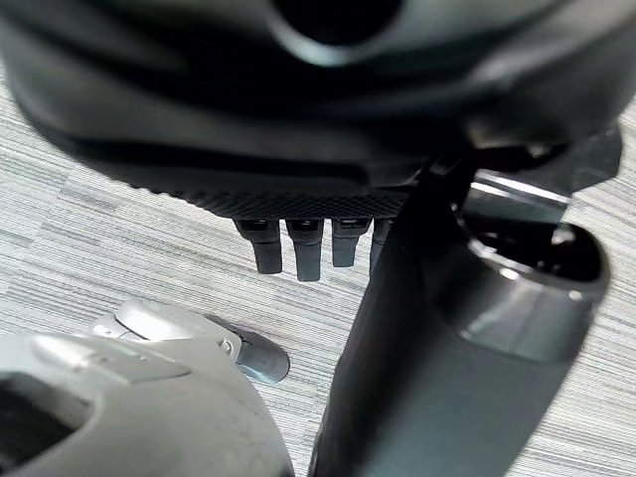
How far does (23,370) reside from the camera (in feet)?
0.281

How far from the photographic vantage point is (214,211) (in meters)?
0.091

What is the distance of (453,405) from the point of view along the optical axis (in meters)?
0.062

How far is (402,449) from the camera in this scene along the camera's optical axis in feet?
0.232

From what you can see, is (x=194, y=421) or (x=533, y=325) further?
(x=194, y=421)

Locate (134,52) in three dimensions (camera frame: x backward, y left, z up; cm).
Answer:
(-4.4, 2.9, 2.9)

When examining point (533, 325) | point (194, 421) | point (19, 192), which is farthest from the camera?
point (19, 192)

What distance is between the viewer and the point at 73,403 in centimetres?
8.0

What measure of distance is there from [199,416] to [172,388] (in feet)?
0.035

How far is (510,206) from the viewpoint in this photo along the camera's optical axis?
0.060 metres

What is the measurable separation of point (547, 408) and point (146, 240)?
619 millimetres

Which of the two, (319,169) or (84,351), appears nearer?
(319,169)

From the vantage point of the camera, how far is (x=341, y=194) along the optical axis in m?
0.076

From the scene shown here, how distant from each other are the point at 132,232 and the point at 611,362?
101.8cm

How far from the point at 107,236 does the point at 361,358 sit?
61.9cm

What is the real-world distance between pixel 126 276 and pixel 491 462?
2.023 ft

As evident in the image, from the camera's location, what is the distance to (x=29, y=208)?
0.523m

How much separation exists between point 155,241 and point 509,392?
0.607 m

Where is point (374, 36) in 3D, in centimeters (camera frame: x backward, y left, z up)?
(-4.4, -0.6, 3.1)

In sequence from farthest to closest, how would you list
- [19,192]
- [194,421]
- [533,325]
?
[19,192] → [194,421] → [533,325]

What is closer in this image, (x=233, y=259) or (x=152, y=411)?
(x=152, y=411)

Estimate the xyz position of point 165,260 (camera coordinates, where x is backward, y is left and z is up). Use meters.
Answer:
(-0.545, 0.305, -0.018)

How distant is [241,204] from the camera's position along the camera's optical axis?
0.086 m
